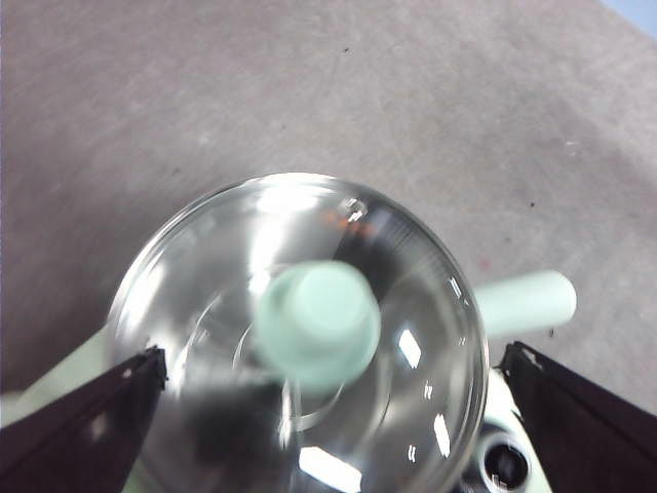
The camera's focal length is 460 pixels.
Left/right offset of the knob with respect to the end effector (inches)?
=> left by 0.3 inches
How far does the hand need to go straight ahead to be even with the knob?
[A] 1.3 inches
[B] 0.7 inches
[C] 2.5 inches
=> [A] 1.3 inches
